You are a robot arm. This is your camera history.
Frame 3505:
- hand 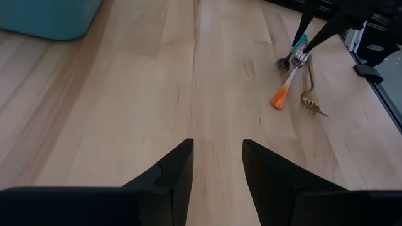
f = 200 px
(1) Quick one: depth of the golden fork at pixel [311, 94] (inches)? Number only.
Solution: 11.8
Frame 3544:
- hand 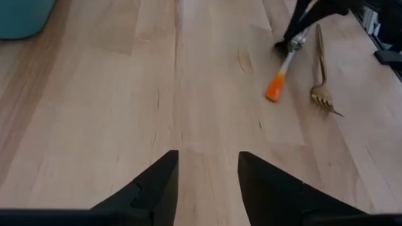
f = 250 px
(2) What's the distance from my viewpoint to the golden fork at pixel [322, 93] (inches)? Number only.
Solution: 11.8
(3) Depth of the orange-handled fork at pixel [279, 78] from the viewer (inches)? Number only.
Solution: 11.6
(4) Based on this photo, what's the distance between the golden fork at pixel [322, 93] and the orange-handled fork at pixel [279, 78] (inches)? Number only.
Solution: 2.2
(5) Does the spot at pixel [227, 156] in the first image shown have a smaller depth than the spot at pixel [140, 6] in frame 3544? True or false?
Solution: true
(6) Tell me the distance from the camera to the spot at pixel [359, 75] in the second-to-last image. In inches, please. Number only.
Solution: 15.0
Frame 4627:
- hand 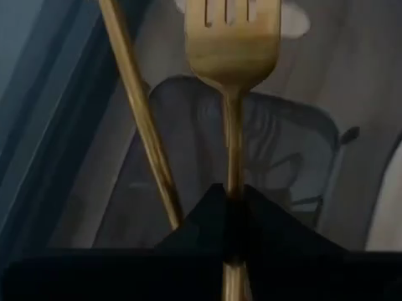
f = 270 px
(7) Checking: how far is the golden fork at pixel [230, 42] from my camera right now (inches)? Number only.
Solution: 3.2
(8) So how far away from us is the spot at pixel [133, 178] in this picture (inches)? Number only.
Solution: 6.6
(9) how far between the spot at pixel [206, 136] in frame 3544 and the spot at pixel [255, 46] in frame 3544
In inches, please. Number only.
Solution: 6.5
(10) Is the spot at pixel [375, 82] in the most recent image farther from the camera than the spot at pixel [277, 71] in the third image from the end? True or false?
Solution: false
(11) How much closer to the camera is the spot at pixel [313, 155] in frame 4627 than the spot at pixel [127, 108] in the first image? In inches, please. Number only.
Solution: 2.3
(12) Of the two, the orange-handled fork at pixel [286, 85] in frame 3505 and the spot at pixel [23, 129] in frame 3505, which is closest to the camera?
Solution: spot at pixel [23, 129] in frame 3505
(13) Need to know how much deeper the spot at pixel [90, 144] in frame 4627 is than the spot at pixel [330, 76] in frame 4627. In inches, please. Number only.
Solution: 1.1
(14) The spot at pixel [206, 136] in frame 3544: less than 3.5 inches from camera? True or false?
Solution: false
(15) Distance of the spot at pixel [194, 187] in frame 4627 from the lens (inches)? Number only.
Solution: 6.1
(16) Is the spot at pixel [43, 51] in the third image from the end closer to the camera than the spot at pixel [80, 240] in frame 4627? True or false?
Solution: false
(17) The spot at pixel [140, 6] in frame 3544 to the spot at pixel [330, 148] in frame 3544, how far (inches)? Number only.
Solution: 10.7
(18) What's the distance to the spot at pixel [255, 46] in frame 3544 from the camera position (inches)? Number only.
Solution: 12.9
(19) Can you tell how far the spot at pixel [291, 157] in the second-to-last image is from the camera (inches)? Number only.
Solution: 9.2
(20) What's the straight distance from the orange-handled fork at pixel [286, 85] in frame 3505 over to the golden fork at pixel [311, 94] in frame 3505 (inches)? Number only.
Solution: 1.8
